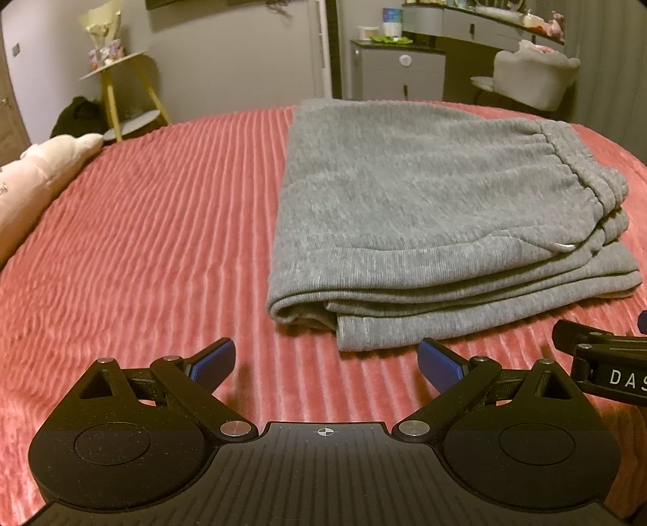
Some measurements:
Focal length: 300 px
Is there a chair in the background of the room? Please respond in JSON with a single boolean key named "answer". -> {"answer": true}
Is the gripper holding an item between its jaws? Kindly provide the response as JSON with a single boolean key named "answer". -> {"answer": false}
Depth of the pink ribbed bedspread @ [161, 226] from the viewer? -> 24.2 cm
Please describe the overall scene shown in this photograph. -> The photograph shows a bedroom in which a folded grey garment rests on a bed with a pink, ribbed cover. A dark gripper with two jaws is visible in the foreground. In the background there are a small side table, a grey cabinet, and a desk with a pale chair.
